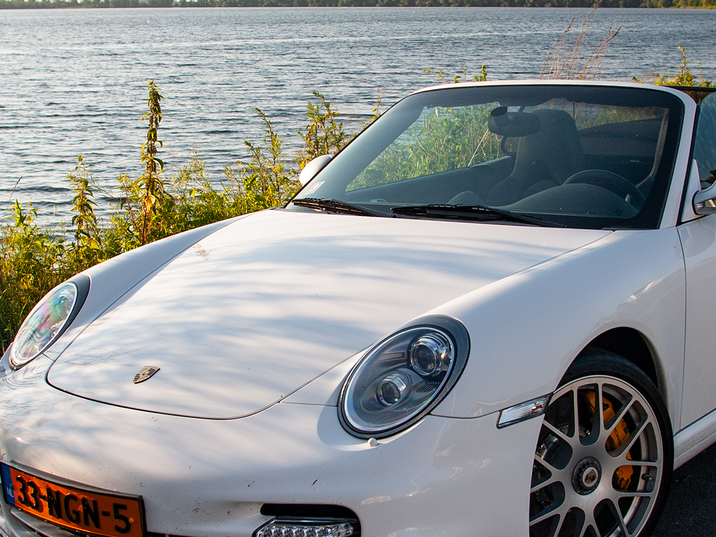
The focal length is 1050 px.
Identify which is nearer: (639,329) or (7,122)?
(639,329)

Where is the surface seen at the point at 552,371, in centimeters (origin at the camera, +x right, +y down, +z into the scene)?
(50, 27, 270)

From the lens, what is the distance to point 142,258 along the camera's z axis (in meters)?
3.70

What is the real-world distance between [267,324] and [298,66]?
3886cm

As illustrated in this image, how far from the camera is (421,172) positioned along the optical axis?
405 cm

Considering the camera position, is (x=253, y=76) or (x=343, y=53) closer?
(x=253, y=76)

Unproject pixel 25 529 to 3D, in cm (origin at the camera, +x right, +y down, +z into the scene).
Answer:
(-89, 70, 282)

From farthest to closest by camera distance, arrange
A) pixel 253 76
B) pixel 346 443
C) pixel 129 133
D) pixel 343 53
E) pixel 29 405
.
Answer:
pixel 343 53, pixel 253 76, pixel 129 133, pixel 29 405, pixel 346 443

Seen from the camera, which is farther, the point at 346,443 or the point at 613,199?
the point at 613,199

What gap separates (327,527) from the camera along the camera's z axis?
241 cm

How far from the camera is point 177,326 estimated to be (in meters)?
3.03

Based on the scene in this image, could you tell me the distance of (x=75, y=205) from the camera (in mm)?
6618

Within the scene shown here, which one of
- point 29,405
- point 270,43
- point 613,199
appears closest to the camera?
point 29,405

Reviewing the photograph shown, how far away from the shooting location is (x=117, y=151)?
1796cm

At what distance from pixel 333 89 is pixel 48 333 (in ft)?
82.9

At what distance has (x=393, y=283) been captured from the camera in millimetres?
3018

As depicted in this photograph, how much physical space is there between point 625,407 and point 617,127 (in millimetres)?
1202

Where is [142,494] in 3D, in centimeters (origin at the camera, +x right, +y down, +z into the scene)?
(-51, 53, 247)

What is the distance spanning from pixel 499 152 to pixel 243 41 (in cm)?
6612

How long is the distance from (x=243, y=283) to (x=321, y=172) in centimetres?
108

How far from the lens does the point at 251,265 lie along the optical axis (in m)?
3.39

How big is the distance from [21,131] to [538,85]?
19359 mm

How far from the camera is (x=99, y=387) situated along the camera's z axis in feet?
9.25
